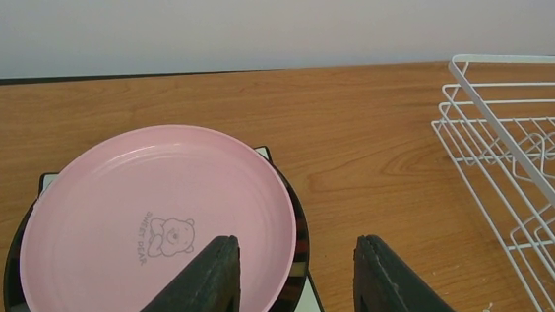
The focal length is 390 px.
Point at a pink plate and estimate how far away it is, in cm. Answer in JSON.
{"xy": [141, 202], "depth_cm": 33.4}
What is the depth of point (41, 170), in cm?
37.8
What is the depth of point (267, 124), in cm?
47.6
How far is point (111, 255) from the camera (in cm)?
29.9
